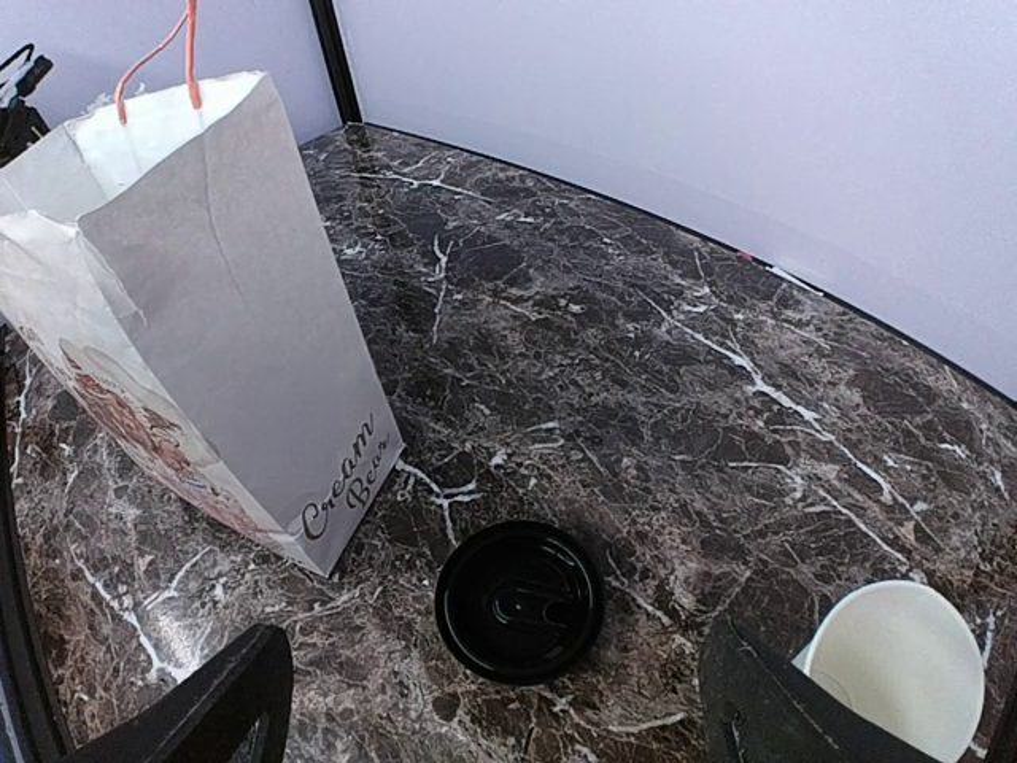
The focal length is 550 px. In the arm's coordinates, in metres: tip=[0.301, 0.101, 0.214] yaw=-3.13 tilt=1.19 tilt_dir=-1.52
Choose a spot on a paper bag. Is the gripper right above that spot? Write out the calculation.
Paper bag: at (170, 278)
Where the gripper would land: (532, 744)
Error right in the picture ≈ -0.118 m
Error up in the picture ≈ 0.118 m
Picture right, in the arm's axes = (cos(yaw), sin(yaw)) = (cos(-3.13), sin(-3.13)) = (-1.000, -0.012)
Picture up, in the arm's axes = (-sin(yaw), cos(yaw)) = (0.012, -1.000)
Move = error right · picture right + error up · picture up = -0.118 · (-1.000, -0.012) + 0.118 · (0.012, -1.000) = (0.119, -0.117) m
New position = tip + move = (0.301, 0.101) + (0.119, -0.117) = (0.420, -0.016) m
Distance to move = √(0.119² + (-0.117)²) = 0.167 m
Lined up (within 0.02 m)? 0.167 ≥ 0.02, so no
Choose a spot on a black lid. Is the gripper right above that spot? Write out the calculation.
Black lid: at (520, 595)
Where the gripper would land: (532, 744)
Error right in the picture ≈ -0.004 m
Error up in the picture ≈ 0.082 m
Picture right, in the arm's axes = (cos(yaw), sin(yaw)) = (cos(-3.13), sin(-3.13)) = (-1.000, -0.012)
Picture up, in the arm's axes = (-sin(yaw), cos(yaw)) = (0.012, -1.000)
Move = error right · picture right + error up · picture up = -0.004 · (-1.000, -0.012) + 0.082 · (0.012, -1.000) = (0.005, -0.082) m
New position = tip + move = (0.301, 0.101) + (0.005, -0.082) = (0.306, 0.019) m
Distance to move = √(0.005² + (-0.082)²) = 0.082 m
Lined up (within 0.02 m)? 0.082 ≥ 0.02, so no
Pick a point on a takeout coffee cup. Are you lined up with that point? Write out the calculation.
Takeout coffee cup: at (895, 652)
Where the gripper would land: (532, 744)
Error right in the picture ≈ 0.163 m
Error up in the picture ≈ 0.005 m
Picture right, in the arm's axes = (cos(yaw), sin(yaw)) = (cos(-3.13), sin(-3.13)) = (-1.000, -0.012)
Picture up, in the arm's axes = (-sin(yaw), cos(yaw)) = (0.012, -1.000)
Move = error right · picture right + error up · picture up = 0.163 · (-1.000, -0.012) + 0.005 · (0.012, -1.000) = (-0.163, -0.007) m
New position = tip + move = (0.301, 0.101) + (-0.163, -0.007) = (0.138, 0.094) m
Distance to move = √((-0.163)² + (-0.007)²) = 0.163 m
Lined up (within 0.02 m)? 0.163 ≥ 0.02, so no
